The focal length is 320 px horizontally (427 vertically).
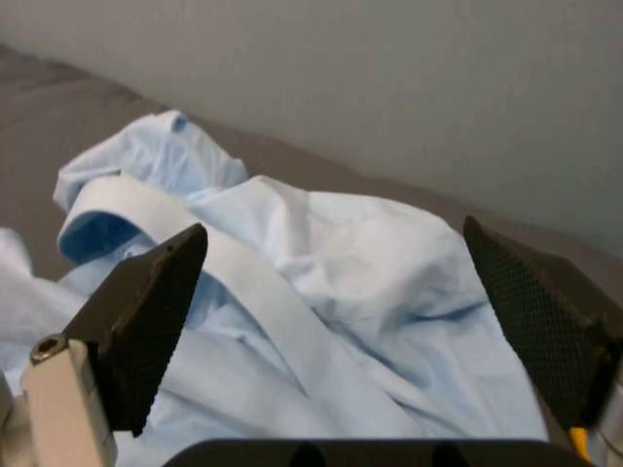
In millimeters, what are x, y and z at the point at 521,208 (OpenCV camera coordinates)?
(313, -30, 461)

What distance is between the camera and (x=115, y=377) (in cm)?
7.0

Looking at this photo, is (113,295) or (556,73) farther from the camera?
(556,73)

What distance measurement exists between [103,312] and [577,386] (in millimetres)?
114

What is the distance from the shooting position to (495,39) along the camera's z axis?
0.39 meters

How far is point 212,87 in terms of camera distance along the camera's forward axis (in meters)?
0.57

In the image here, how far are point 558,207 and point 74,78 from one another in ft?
2.80

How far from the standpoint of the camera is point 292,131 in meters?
0.55

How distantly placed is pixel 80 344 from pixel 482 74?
0.47 metres

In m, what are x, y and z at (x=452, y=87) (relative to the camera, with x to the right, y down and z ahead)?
(0.196, -0.153, 0.429)

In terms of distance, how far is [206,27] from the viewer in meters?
0.53

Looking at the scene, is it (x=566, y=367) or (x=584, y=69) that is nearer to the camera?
(x=566, y=367)

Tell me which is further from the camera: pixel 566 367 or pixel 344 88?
pixel 344 88

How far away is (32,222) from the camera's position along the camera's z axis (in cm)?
36.8

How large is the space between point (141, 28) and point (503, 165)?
636mm

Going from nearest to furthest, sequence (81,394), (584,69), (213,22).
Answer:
(81,394)
(584,69)
(213,22)

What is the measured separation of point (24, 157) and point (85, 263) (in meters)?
0.28

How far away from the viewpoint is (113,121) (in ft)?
1.72

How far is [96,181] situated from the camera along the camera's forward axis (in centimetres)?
26.9

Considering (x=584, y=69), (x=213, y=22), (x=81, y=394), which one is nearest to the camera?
(x=81, y=394)

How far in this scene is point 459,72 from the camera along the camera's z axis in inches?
16.47

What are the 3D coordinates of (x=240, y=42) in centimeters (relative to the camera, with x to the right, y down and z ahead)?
(-11.1, -23.8, 51.6)

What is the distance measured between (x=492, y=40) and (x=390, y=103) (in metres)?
0.14
